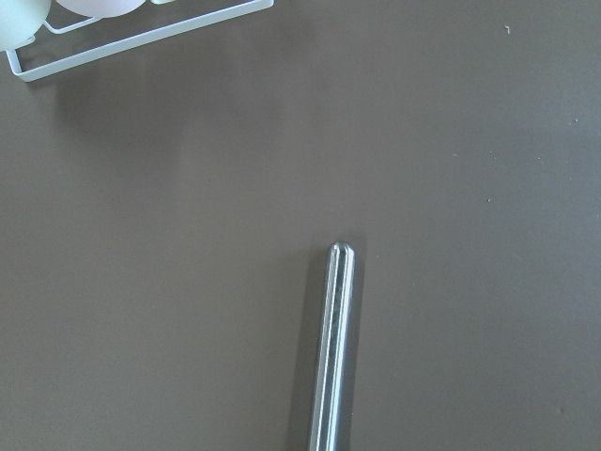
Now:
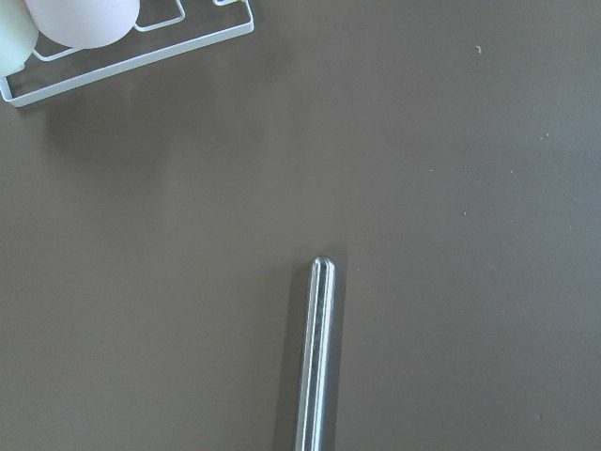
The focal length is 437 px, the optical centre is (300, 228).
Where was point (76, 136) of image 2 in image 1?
[88, 113]
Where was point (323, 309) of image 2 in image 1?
[341, 296]
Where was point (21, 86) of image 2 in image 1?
[31, 60]
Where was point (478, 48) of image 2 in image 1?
[507, 28]
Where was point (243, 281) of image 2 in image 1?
[259, 266]
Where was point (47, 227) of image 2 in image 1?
[57, 207]
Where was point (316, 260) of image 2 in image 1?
[335, 246]
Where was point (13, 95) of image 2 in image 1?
[23, 69]
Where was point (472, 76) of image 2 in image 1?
[500, 57]
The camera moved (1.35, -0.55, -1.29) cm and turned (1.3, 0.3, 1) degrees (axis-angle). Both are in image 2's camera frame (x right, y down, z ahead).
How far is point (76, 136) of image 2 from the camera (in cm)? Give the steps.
Same point in image 1: (88, 113)
Lens distortion: small
Corrected for the turn = (88, 113) rotated by (-1.3, -0.3, -1) degrees = (84, 127)
Shift in y = 127 - 136 = -9 px, too small to triangulate
Estimated depth ≈ 38.7 cm
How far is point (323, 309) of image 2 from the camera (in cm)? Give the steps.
Same point in image 1: (341, 296)
Lens distortion: small
Corrected for the turn = (341, 296) rotated by (-1.3, -0.3, -1) degrees = (340, 305)
Shift in x = 340 - 323 = 17 px
Pixels from centre = 340 - 300 = 40 px
Depth = (focal length * move right - pixels from centre * move ahead) / shift = (437 * 1.35 - 40 * (-1.29)) / 17 = (589.95 - (-51.6)) / 17 = 641.55 / 17 = 37.7 cm
